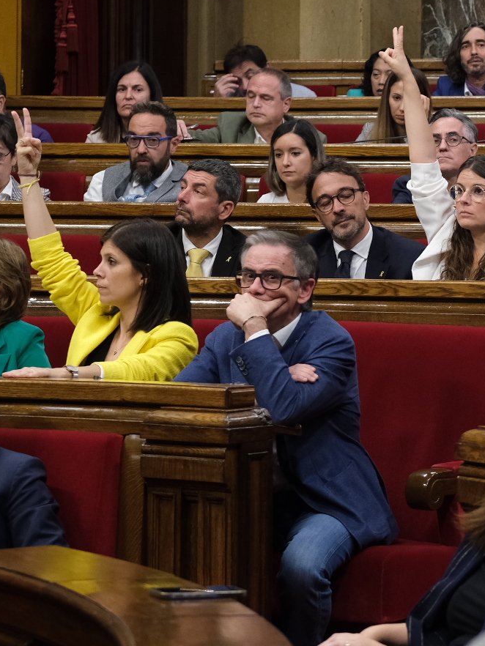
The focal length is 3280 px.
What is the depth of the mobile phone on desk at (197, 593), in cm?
434.0
